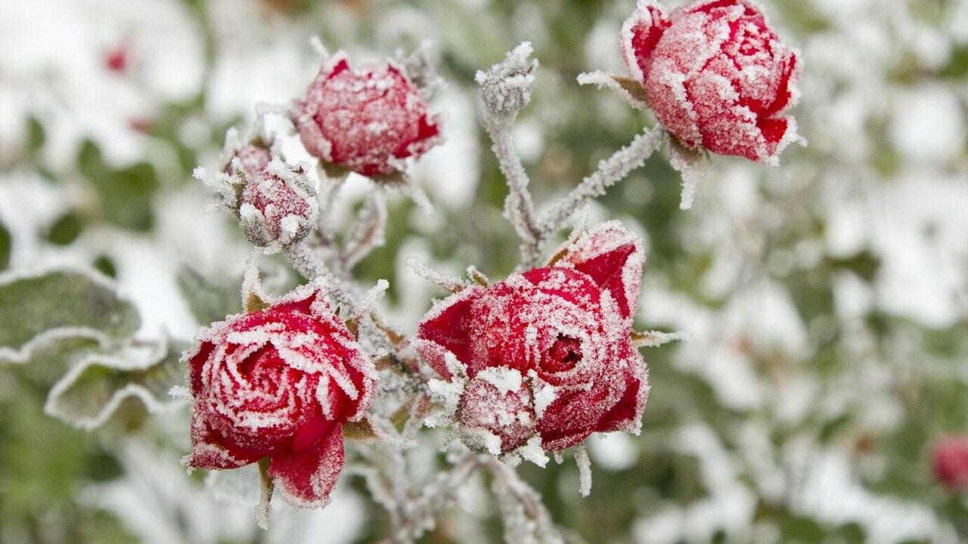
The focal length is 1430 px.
Side to side, the width of the unopened rose bud at pixel [365, 118] is about 28 millimetres.
The range from the camera to the snow-covered leaf at pixel [117, 383] is 313 millimetres.
The stem at pixel [515, 189] measures 4 millimetres across.
The estimated length of the stem at pixel [515, 189] is 27 millimetres.
As the crow flies, the stem at pixel [515, 189] to the snow-covered leaf at pixel [117, 383] is 106 millimetres.
